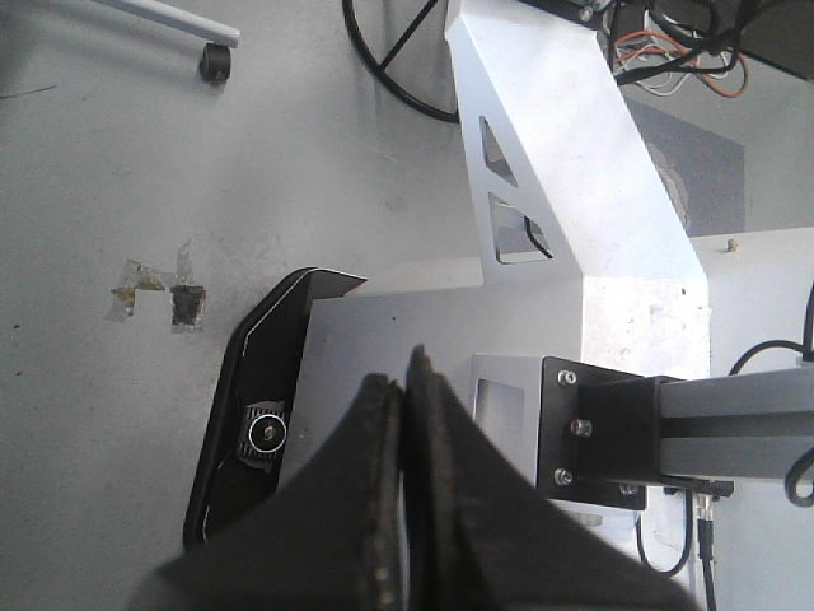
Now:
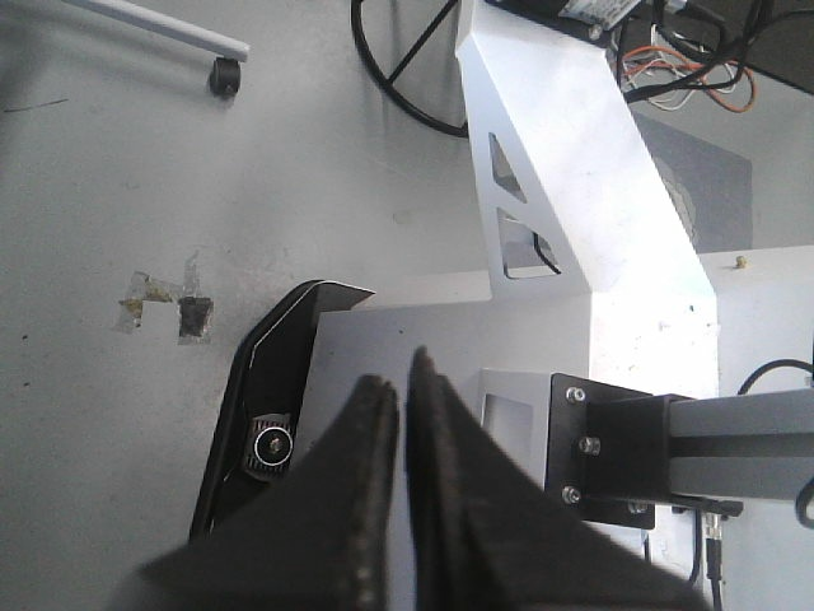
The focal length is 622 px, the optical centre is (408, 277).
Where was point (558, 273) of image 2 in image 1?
[550, 257]
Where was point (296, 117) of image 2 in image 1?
[288, 104]
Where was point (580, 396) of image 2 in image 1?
[572, 379]
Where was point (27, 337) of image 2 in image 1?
[18, 327]
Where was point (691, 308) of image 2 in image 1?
[682, 291]
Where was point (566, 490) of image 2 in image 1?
[558, 472]
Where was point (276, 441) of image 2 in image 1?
[270, 428]
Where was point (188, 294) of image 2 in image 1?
[181, 283]
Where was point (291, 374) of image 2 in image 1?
[285, 362]
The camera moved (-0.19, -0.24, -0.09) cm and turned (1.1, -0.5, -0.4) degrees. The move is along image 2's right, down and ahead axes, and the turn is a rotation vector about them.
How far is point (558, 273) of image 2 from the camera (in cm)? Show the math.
Match in image 1: (550, 257)
Lens distortion: small
Without the rotation = (550, 257) rotated by (-1.1, 0.5, 0.4) degrees = (556, 270)
Shift in y = 270 - 273 = -3 px, too small to triangulate
Depth by eye ≈ 50.2 cm
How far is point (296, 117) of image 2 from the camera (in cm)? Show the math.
Match in image 1: (288, 104)
Lens distortion: small
Without the rotation = (288, 104) rotated by (-1.1, 0.5, 0.4) degrees = (295, 116)
Shift in x = 295 - 296 = -1 px, too small to triangulate
Depth by eye ≈ 114.9 cm
